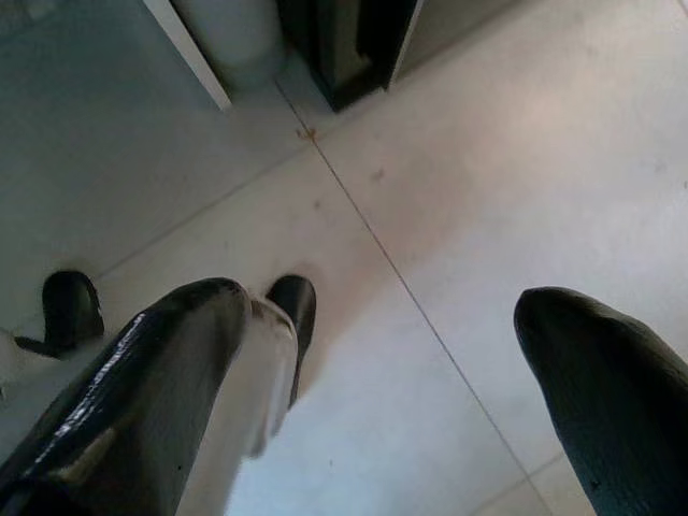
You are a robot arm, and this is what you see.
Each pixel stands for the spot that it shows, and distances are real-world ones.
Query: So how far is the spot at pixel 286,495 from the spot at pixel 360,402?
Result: Approximately 16.4 centimetres
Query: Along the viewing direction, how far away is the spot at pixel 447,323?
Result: Approximately 61.5 centimetres
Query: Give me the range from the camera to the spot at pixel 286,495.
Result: Approximately 60.4 centimetres
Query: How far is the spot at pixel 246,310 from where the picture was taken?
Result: Approximately 10.8 centimetres
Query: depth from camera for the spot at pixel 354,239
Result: Approximately 60.7 centimetres
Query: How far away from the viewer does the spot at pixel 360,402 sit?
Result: Approximately 60.9 centimetres
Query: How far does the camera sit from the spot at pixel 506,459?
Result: Approximately 62.0 centimetres
